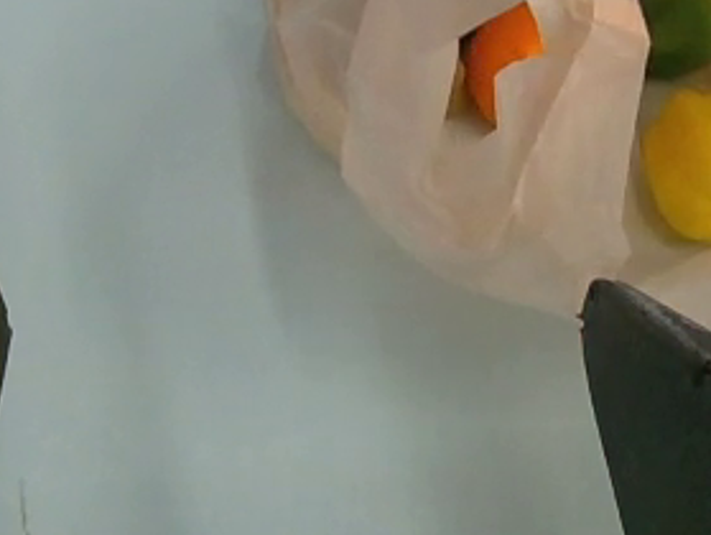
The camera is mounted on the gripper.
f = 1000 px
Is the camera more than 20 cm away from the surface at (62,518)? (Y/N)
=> Y
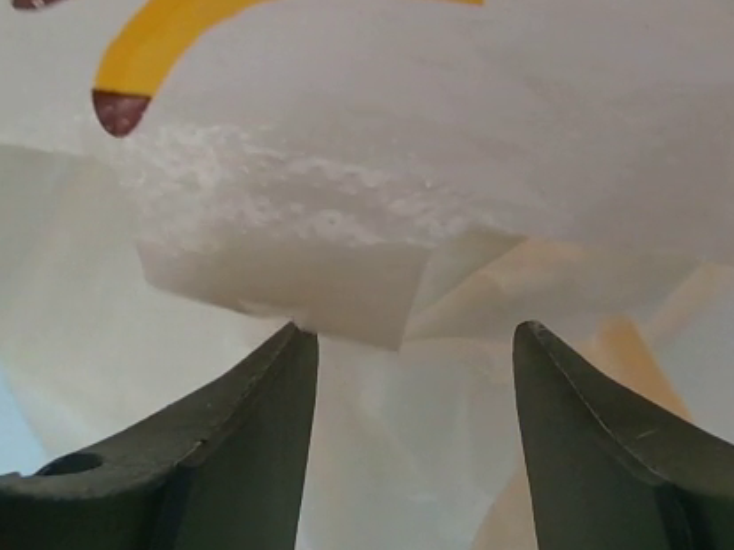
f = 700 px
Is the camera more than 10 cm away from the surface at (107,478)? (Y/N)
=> N
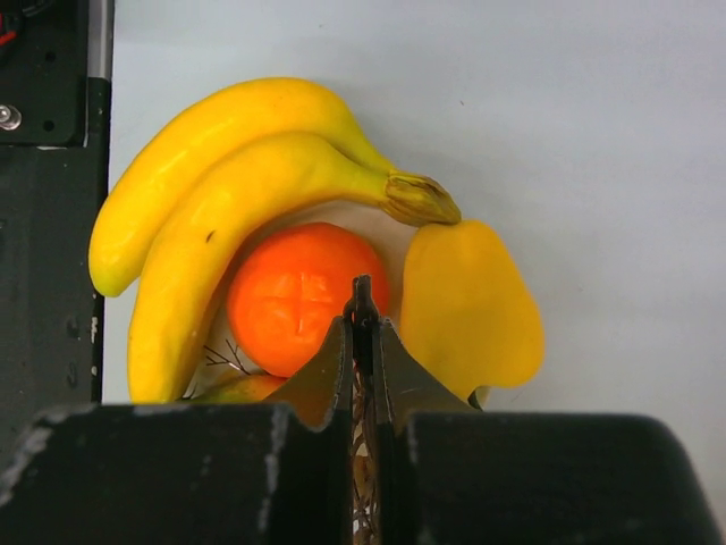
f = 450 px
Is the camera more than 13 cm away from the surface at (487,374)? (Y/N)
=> Y
